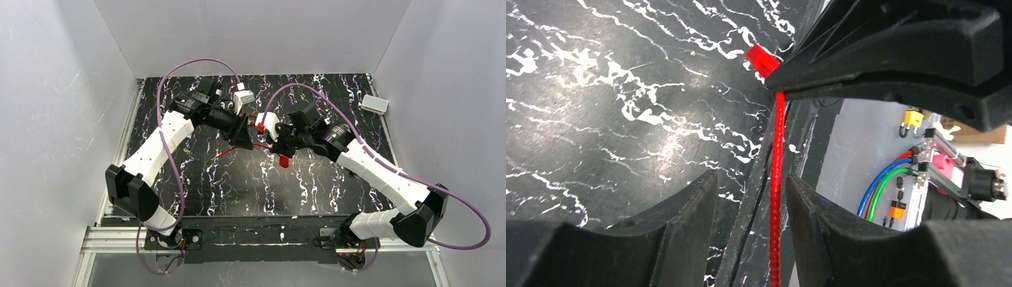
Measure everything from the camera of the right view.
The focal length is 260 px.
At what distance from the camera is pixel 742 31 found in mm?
420

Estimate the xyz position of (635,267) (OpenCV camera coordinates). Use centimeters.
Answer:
(-2.5, 2.6, 5.4)

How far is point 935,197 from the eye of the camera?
894mm

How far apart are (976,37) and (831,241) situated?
76 millimetres

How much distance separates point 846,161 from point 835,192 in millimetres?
75

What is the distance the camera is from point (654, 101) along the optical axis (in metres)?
0.34

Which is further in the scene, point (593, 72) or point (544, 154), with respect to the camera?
point (593, 72)

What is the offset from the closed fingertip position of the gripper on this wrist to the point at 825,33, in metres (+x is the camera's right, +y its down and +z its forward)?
(0.046, -0.087, 0.008)

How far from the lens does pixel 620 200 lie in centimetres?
32.3

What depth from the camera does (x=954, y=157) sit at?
2.765 feet

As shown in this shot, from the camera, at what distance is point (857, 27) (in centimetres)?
14.0

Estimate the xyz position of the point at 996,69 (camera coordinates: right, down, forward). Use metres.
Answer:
(0.080, -0.025, 0.084)

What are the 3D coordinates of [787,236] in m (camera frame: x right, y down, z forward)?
(0.061, 0.165, 0.473)

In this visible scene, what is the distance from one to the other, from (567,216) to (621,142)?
0.335 ft

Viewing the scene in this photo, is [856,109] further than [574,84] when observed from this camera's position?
Yes

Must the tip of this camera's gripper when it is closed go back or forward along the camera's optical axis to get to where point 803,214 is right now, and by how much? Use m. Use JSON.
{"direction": "back", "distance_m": 0.052}

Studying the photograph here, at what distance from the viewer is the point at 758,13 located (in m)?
0.44

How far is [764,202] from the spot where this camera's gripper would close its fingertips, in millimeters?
313

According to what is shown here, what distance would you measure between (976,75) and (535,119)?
366 mm

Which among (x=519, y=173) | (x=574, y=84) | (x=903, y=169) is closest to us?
(x=519, y=173)

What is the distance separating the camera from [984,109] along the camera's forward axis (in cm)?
9.4

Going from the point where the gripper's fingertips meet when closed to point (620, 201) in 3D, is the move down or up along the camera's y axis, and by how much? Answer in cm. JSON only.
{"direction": "down", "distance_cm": 5.2}

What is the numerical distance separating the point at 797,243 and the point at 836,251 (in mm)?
52

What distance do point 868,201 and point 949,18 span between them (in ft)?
1.91

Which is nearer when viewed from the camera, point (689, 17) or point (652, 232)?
point (652, 232)

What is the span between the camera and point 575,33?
296 millimetres

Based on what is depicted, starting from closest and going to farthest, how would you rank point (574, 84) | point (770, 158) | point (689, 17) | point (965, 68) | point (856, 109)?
1. point (965, 68)
2. point (574, 84)
3. point (689, 17)
4. point (770, 158)
5. point (856, 109)
